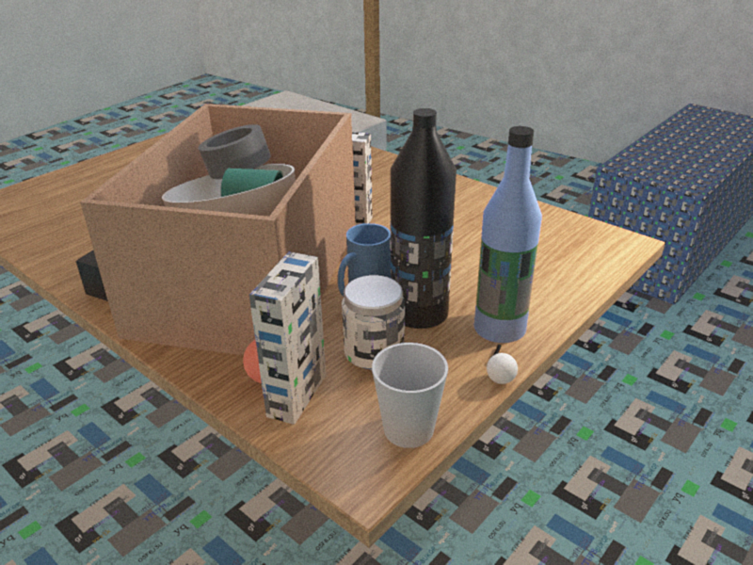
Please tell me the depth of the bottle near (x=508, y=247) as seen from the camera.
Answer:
0.88 meters
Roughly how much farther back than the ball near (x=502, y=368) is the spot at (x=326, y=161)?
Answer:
0.14 meters
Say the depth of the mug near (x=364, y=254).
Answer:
0.99 meters
